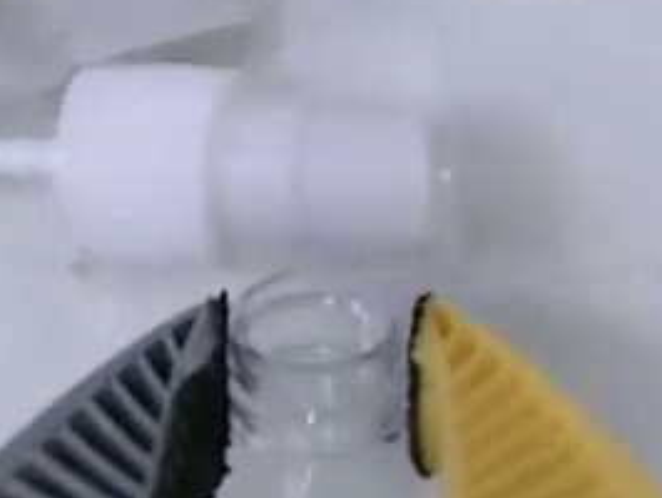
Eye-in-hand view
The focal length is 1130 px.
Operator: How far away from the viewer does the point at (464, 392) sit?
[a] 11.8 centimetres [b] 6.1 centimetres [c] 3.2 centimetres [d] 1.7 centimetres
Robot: a
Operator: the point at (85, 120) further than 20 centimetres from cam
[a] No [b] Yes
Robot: a
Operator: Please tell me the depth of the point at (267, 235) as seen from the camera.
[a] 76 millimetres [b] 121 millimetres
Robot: b
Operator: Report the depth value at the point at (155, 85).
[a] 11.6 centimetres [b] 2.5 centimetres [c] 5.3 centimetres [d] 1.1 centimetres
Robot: a
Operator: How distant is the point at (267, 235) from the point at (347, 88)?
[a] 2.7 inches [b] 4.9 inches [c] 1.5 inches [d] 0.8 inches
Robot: d
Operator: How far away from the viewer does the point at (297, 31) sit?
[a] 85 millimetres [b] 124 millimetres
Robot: b
